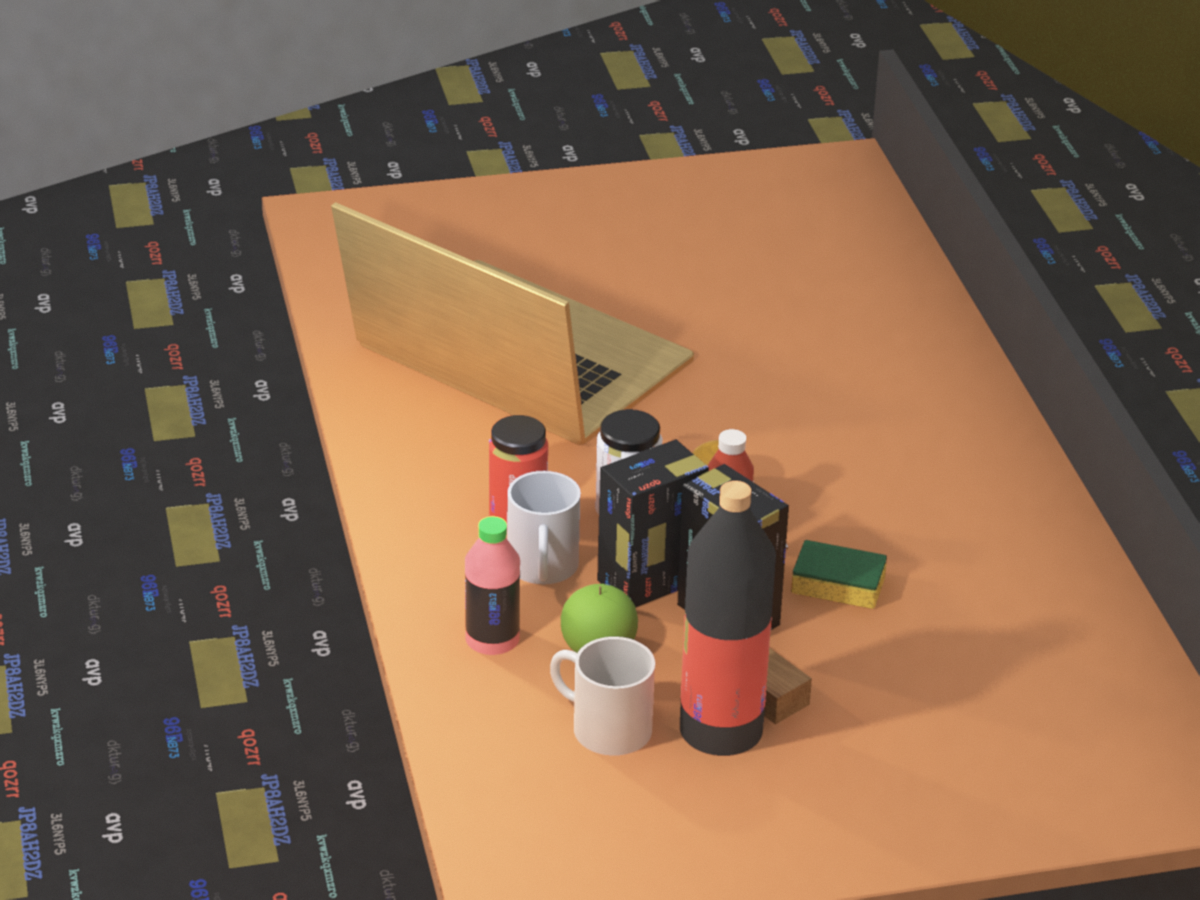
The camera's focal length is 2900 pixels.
I'd like the distance from the camera to the mug at (545, 526).
(A) 3.18 m
(B) 6.40 m
(C) 1.58 m
(D) 12.88 m
Answer:
A
How much distance separates the camera from the jar at (514, 457)?
(A) 5.68 m
(B) 3.25 m
Answer:
B
Work out how far the point at (1015, 836) is from the camera's viewpoint.
(A) 5.66 m
(B) 2.92 m
(C) 1.51 m
(D) 0.78 m
Answer:
B
Tell me the distance from the viewpoint to the bottle at (727, 628).
(A) 2.91 m
(B) 1.74 m
(C) 0.62 m
(D) 1.04 m
Answer:
A
Would you say the point at (402, 352) lies more than 2 m from where the camera is?
(A) Yes
(B) No
Answer:
A
